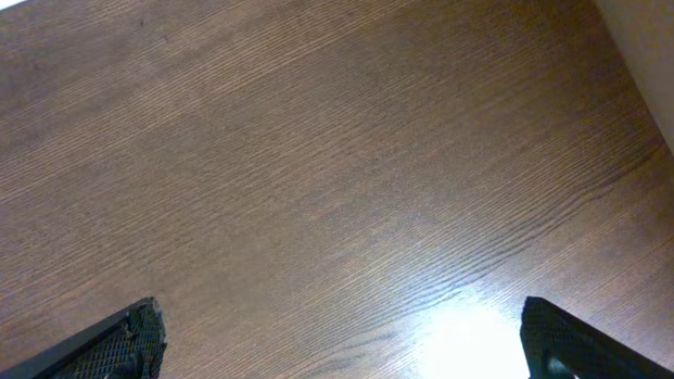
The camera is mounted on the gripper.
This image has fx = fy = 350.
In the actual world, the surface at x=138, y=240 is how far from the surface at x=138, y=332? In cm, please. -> 25.0
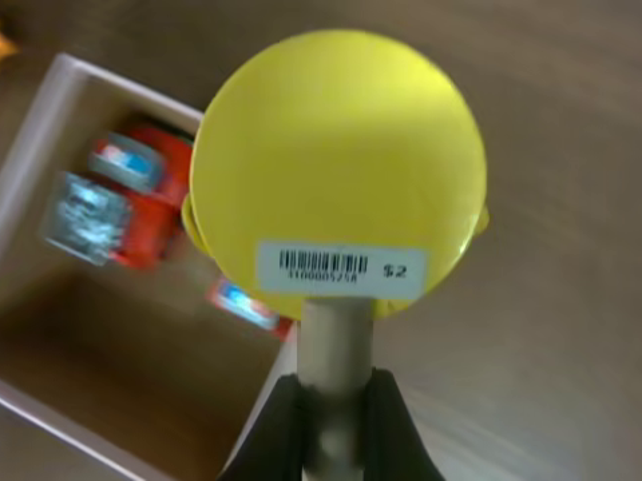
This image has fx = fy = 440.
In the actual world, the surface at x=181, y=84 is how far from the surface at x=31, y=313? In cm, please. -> 20.2
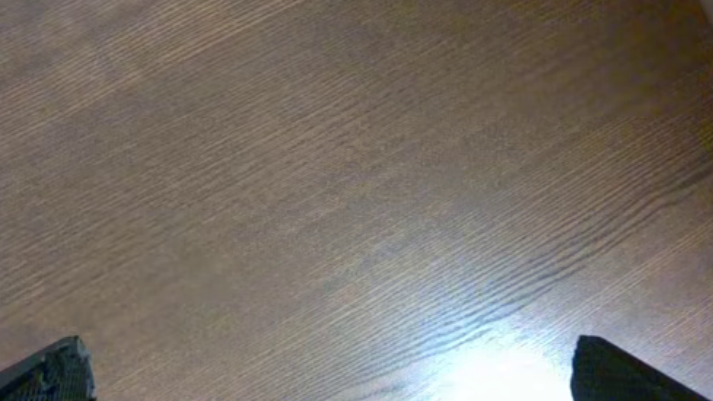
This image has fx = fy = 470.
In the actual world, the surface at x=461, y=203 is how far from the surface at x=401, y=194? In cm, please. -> 4.5
